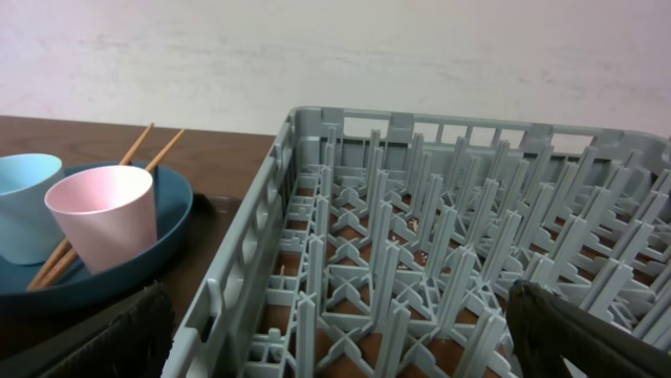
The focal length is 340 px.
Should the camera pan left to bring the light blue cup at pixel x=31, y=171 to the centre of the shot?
Yes.
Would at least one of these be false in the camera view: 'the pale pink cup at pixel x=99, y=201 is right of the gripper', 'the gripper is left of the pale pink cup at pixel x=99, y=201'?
Yes.
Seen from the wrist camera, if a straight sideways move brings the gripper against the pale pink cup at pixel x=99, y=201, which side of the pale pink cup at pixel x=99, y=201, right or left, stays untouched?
Left.
